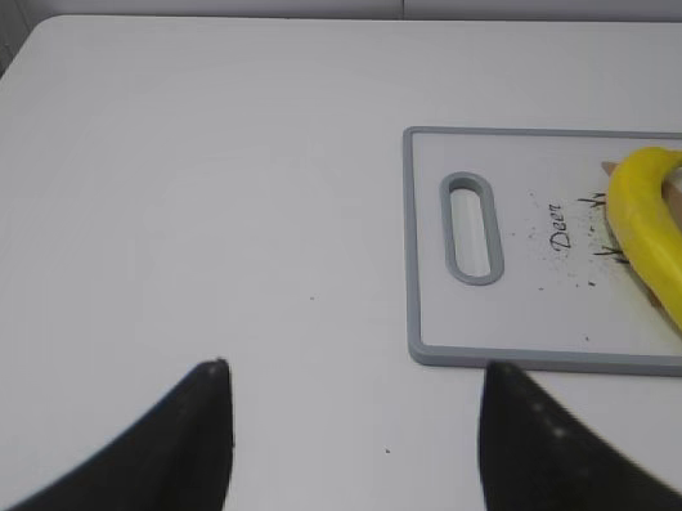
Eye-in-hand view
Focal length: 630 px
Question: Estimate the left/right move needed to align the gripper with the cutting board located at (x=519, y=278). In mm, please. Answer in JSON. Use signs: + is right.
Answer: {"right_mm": 116}

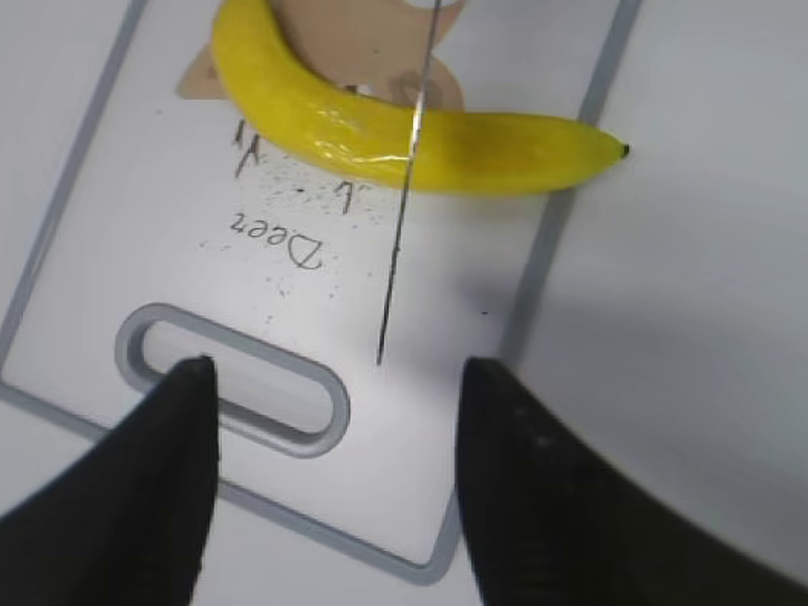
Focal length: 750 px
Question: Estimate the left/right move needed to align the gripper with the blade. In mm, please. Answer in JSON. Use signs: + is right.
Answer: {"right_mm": 24}

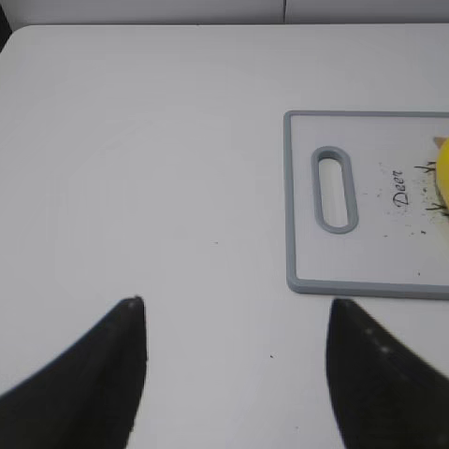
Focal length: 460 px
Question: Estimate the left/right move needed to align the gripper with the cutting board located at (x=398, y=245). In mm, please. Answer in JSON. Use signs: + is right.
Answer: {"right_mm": 151}

